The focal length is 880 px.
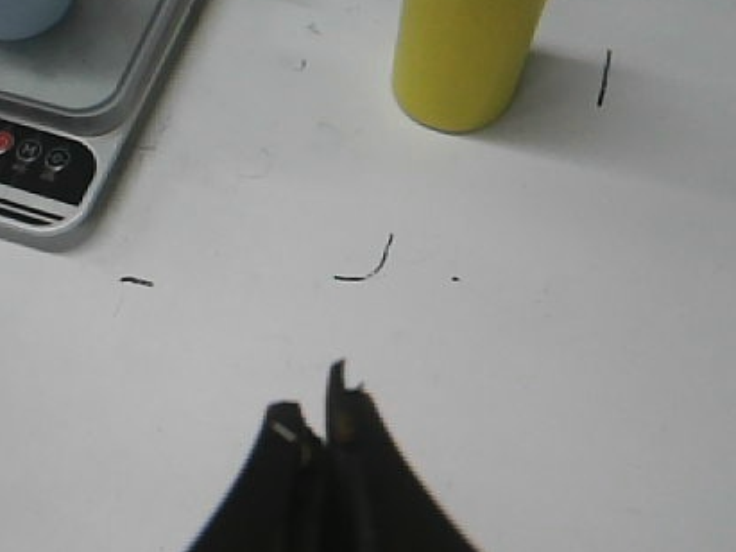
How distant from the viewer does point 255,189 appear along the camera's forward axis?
1.410 feet

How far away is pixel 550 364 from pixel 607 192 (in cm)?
9.7

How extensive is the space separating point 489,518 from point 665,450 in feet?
0.268

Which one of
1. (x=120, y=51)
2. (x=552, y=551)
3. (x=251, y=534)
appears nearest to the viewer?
(x=251, y=534)

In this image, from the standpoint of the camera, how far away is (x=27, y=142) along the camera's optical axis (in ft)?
1.336

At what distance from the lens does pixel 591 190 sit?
1.451 ft

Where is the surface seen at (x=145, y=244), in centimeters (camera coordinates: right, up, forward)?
(-10.6, 1.5, 41.3)

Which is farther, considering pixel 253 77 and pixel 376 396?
pixel 253 77

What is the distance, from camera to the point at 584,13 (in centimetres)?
49.0

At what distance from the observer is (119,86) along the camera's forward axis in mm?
406

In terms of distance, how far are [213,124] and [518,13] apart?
6.39 inches

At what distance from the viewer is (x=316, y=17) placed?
0.478 m

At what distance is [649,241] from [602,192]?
0.105 feet

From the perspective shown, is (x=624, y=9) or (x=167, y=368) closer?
(x=167, y=368)

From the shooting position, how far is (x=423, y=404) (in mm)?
391

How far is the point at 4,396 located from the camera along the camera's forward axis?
0.378 meters

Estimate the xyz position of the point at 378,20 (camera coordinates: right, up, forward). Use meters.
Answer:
(0.006, 0.140, 0.480)

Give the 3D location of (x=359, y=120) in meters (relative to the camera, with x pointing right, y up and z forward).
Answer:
(-0.005, 0.080, 0.451)

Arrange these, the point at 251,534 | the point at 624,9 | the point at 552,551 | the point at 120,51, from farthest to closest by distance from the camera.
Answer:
1. the point at 624,9
2. the point at 120,51
3. the point at 552,551
4. the point at 251,534

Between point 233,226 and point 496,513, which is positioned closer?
point 496,513

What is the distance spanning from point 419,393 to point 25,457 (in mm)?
170

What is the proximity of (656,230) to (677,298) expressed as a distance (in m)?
0.036

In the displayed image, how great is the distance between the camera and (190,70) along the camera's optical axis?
45.7 cm
